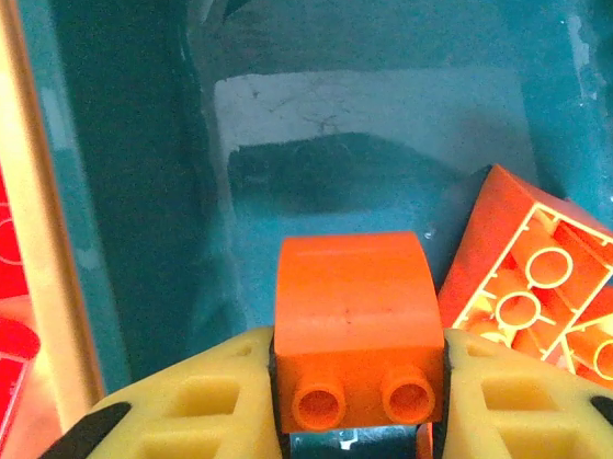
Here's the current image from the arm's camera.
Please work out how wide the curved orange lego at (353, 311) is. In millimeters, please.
31 mm
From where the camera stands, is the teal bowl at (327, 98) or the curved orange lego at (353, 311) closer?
The curved orange lego
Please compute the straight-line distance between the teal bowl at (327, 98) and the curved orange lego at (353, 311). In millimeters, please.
82 mm
